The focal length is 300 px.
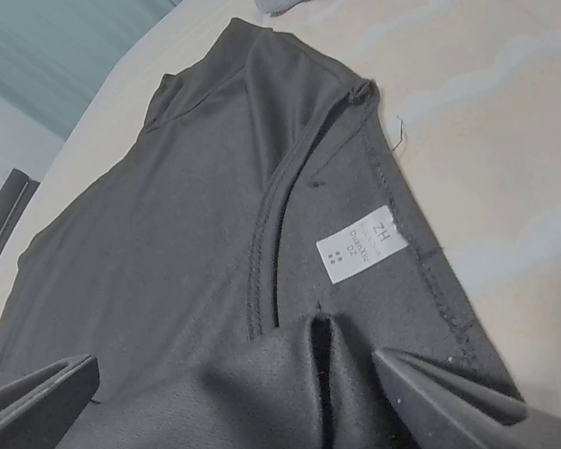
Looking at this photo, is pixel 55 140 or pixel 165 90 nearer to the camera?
pixel 165 90

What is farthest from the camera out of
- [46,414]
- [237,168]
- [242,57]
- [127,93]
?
[127,93]

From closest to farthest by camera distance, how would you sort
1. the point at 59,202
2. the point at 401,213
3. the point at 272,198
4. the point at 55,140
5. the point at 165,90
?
the point at 401,213
the point at 272,198
the point at 165,90
the point at 59,202
the point at 55,140

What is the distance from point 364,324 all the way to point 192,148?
7.08 inches

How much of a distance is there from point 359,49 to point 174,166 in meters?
0.157

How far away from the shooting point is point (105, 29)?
1340 millimetres

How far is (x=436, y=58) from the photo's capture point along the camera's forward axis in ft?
0.434

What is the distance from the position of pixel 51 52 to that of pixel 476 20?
7.478ft

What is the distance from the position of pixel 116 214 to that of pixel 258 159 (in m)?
0.165

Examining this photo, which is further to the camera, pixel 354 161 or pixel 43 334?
pixel 43 334

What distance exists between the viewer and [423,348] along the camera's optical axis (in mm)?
82

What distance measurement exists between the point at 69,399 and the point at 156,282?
10.4cm

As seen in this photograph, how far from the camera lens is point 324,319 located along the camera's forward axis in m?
0.099

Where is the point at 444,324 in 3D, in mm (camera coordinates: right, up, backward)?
(49, -29, -83)

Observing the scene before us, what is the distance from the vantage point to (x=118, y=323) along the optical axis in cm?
16.8

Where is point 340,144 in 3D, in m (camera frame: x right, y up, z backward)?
(0.027, 0.035, -0.131)

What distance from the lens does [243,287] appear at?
0.125 metres

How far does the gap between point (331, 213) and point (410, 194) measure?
1.23 inches

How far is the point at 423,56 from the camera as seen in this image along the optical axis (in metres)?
0.138

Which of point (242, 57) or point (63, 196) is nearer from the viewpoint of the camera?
point (242, 57)

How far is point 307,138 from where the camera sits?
0.139 metres

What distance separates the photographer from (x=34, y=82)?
62.19 inches

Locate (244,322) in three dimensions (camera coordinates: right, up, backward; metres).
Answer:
(-0.014, -0.039, -0.116)
